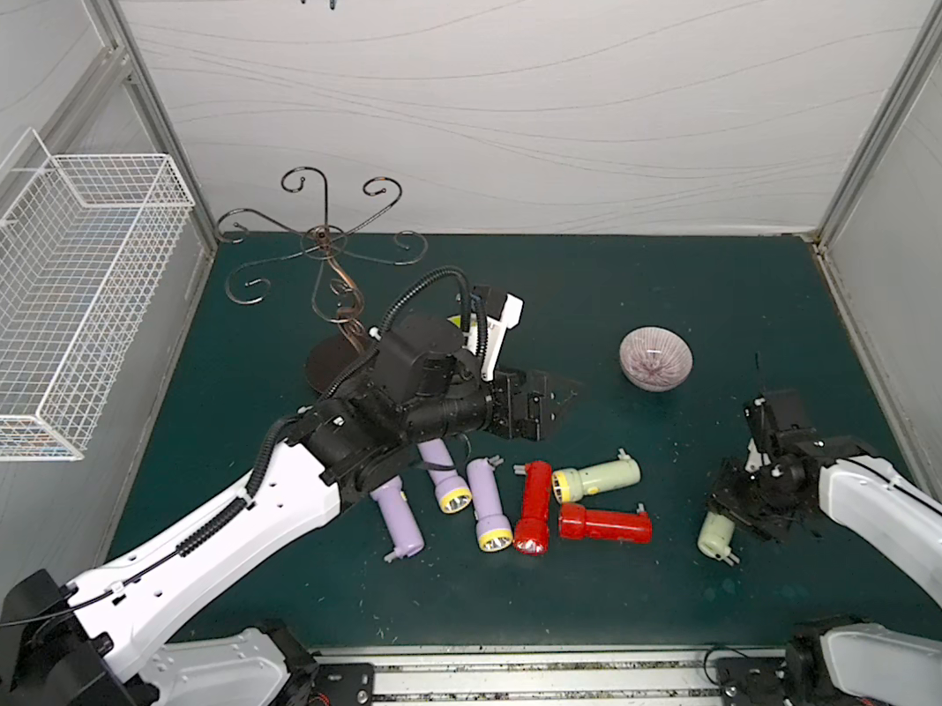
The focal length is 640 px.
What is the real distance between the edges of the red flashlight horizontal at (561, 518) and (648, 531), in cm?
12.3
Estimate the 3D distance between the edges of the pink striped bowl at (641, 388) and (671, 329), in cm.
10.6
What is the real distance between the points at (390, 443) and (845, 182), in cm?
100.8
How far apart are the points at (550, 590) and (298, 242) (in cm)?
54.8
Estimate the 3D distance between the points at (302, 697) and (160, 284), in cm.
47.8
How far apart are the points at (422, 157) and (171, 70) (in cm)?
40.9
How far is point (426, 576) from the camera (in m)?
0.843
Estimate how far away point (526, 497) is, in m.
0.885
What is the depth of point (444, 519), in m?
0.881
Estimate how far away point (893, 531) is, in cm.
53.6
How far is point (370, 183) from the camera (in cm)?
84.1
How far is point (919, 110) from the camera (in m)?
1.023
